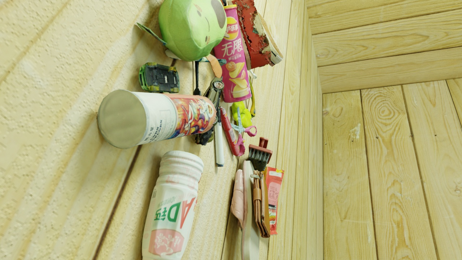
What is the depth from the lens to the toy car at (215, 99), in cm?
65.7
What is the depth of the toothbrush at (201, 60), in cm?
64.1
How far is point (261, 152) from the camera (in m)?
0.879
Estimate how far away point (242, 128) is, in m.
0.838
